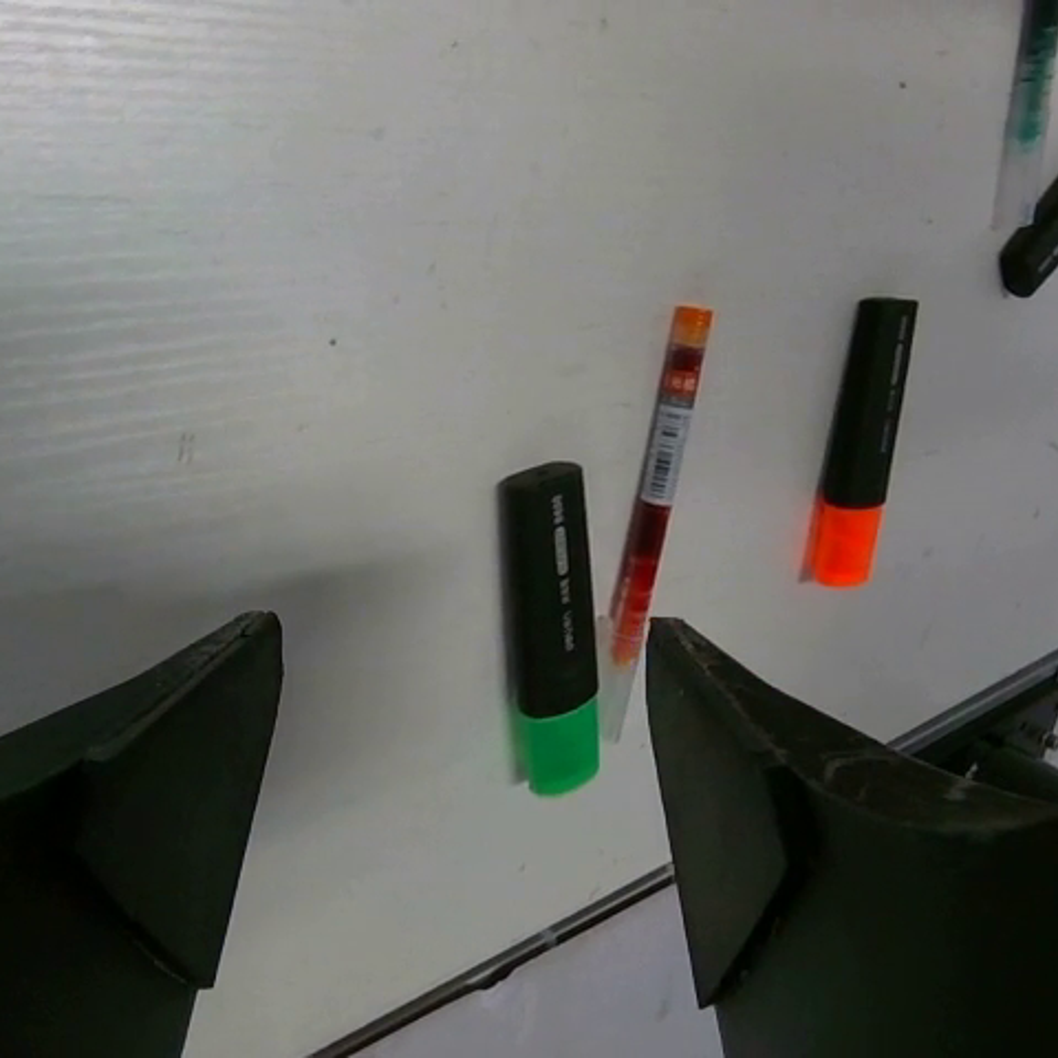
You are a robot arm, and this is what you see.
depth of the red pen at (679, 375): 25.0 centimetres
the green highlighter at (543, 497) span across: 2.6 centimetres
